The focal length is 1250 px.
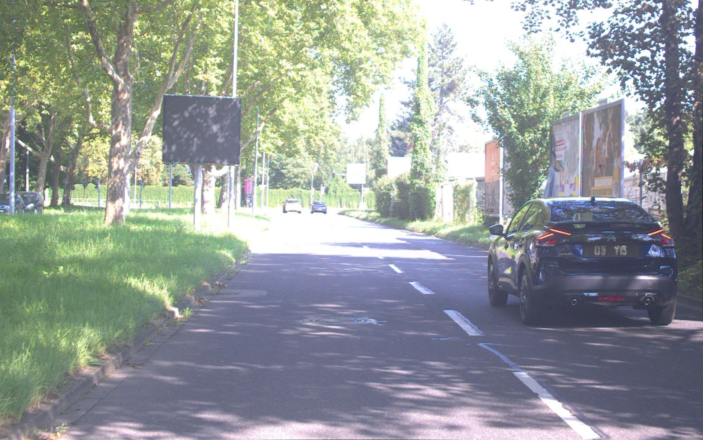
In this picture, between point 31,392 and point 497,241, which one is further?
point 497,241

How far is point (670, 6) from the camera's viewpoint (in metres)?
21.7

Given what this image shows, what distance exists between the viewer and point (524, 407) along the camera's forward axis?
9.02 meters

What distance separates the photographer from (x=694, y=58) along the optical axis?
20.1m

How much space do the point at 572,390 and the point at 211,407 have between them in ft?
9.41

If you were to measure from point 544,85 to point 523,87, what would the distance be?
5.13ft

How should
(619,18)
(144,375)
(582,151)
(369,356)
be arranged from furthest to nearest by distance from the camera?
(582,151) → (619,18) → (369,356) → (144,375)

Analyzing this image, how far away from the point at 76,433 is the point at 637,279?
7.52m

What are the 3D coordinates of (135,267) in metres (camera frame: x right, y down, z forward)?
(-2.99, 0.72, 17.57)

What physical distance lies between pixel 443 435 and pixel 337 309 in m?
8.89

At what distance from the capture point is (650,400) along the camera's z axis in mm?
9391

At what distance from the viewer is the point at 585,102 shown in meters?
34.6

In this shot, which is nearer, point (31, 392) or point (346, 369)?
point (31, 392)

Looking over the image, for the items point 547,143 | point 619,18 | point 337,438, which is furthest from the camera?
point 547,143

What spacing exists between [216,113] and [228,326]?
85.3ft

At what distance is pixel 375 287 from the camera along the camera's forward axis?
2060 cm

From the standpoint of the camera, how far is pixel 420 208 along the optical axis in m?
67.3

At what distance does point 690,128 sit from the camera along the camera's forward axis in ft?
66.3

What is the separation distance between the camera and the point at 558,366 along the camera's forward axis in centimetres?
1115

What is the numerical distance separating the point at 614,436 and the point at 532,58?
2852 cm

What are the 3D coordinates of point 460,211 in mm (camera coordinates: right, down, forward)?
(5175, -201, 58248)

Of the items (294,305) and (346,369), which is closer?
(346,369)

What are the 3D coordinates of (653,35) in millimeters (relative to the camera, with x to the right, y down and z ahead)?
(5074, -2981, 20903)
